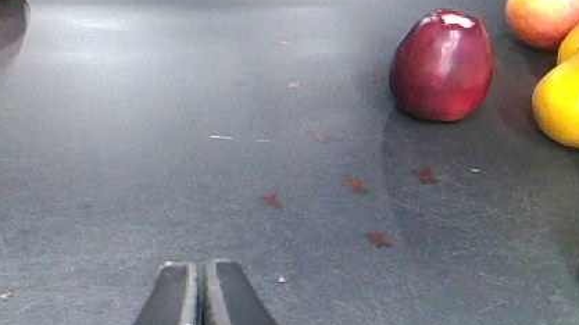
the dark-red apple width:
7.5 centimeters.
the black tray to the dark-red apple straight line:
27.1 centimeters.
